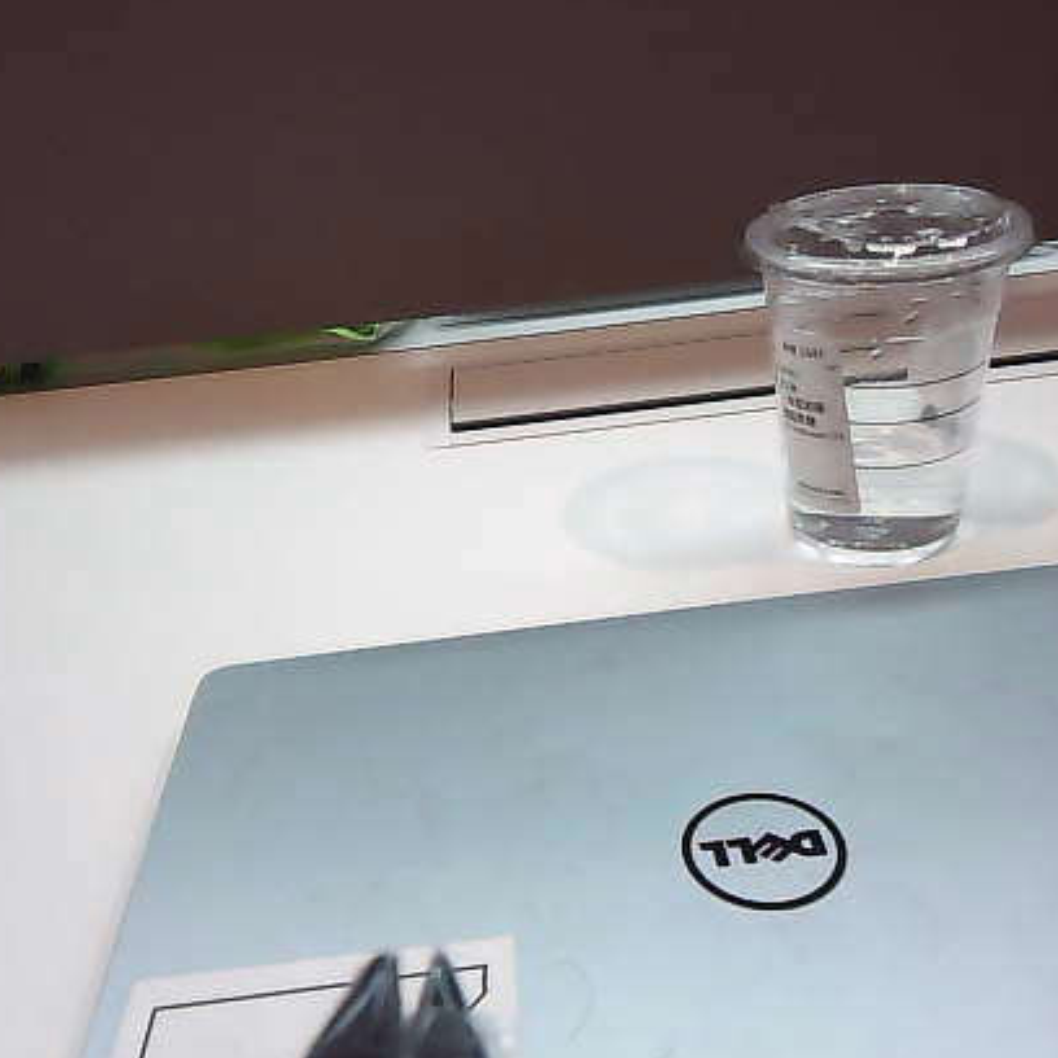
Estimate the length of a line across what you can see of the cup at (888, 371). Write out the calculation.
True size ≈ 13.7 cm
Endpoints: (888, 185), (888, 558)
Size in the image = 558 - 185 = 373 px
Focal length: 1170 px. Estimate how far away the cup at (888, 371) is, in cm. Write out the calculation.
Depth = focal length · true size / size in the image = 1170 · 13.7 / 373 = 43.0 cm
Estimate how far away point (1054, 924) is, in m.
0.262
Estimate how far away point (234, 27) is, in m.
0.613
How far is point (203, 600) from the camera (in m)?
0.475
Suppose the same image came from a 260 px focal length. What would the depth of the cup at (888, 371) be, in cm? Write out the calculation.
Depth = focal length · true size / size in the image = 260 · 13.7 / 373 = 9.5 cm
